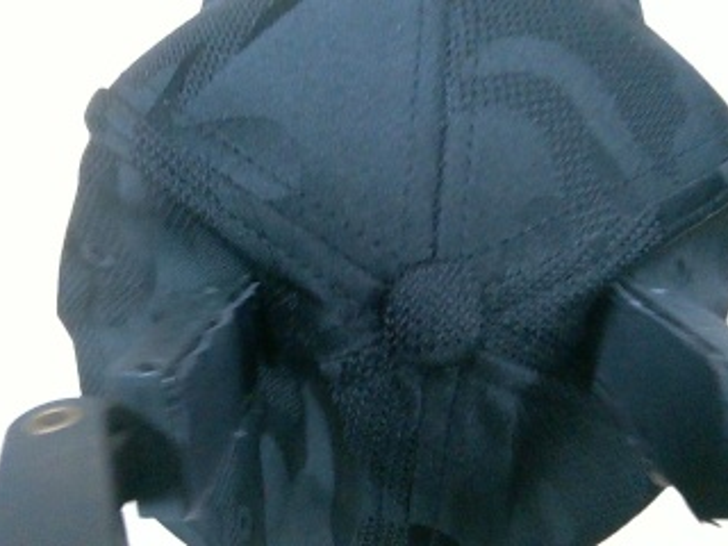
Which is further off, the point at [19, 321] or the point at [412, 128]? point at [19, 321]
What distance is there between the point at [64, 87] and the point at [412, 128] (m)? 0.188
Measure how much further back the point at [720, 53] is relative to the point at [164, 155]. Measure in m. 0.107
